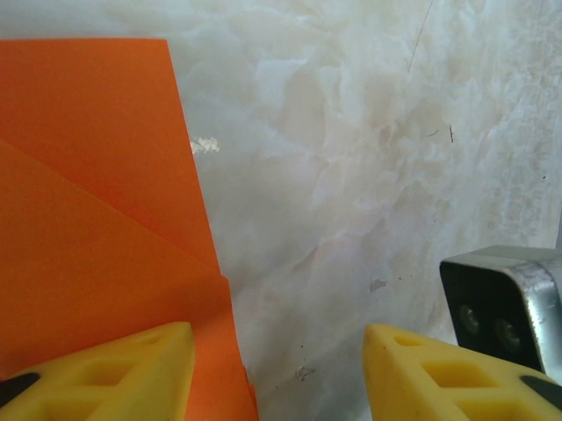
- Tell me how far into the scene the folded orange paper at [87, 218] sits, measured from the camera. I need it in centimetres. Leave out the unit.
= 7.2
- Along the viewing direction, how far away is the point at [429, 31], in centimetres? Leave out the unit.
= 15.6
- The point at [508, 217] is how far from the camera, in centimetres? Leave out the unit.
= 28.9
